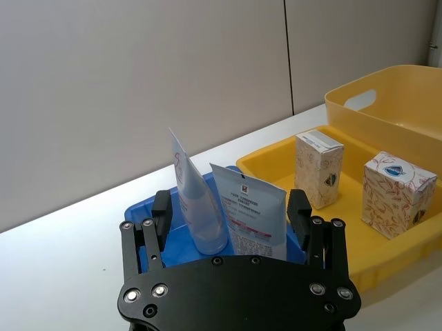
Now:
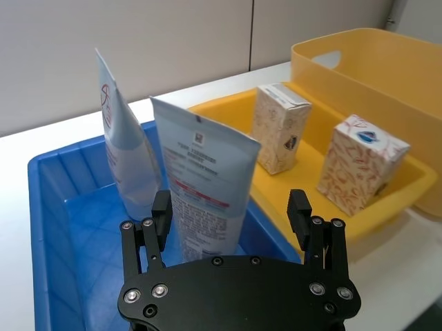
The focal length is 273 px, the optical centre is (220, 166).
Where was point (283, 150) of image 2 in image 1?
[324, 187]
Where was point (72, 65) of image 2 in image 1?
[149, 134]
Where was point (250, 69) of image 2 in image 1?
[294, 113]
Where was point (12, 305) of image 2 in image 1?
[119, 320]
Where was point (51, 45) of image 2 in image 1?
[134, 121]
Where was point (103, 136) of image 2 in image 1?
[176, 188]
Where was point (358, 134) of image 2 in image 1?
[386, 169]
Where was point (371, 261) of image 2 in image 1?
[421, 286]
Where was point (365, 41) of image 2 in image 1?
[398, 77]
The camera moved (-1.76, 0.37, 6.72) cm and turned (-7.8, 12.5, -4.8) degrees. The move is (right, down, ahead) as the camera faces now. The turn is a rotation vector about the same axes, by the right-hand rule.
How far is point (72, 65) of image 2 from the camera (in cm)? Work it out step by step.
Same point in image 1: (149, 134)
Lens distortion: small
Without the rotation = (149, 134) rotated by (7.8, -12.5, 4.8) degrees = (82, 82)
Shift in y = 82 − 65 = 17 px
Pixels from centre = 82 − 166 = -84 px
Depth = (focal length × move down − pixels from centre × move ahead) ÷ shift = (273 × 0.37 − (-84) × 6.72) ÷ 17 = (101.01 − (-564.48)) ÷ 17 = 665.49 ÷ 17 = 39.1 cm
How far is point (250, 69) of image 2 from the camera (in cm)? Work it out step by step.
Same point in image 1: (294, 113)
Lens distortion: small
Without the rotation = (294, 113) rotated by (7.8, -12.5, 4.8) degrees = (240, 80)
Shift in y = 80 − 69 = 11 px
Pixels from centre = 80 − 166 = -86 px
Depth = (focal length × move down − pixels from centre × move ahead) ÷ shift = (273 × 0.37 − (-86) × 6.72) ÷ 11 = (101.01 − (-577.92)) ÷ 11 = 678.93 ÷ 11 = 61.7 cm
